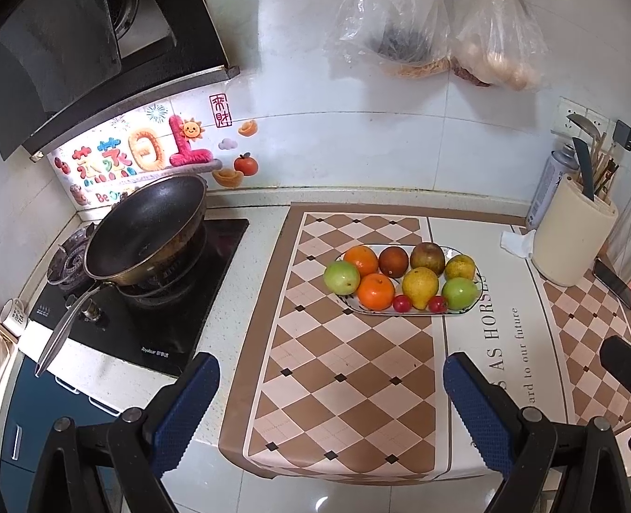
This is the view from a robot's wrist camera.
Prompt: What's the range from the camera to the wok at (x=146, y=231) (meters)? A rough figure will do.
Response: 0.59 m

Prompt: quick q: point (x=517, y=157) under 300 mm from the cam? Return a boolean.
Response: false

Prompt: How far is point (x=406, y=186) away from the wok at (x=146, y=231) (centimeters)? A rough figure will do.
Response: 62 cm

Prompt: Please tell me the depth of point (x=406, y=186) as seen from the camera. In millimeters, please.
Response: 630 mm

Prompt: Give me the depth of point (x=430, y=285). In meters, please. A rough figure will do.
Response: 0.42 m

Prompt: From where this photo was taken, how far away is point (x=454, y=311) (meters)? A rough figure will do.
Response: 0.42 m

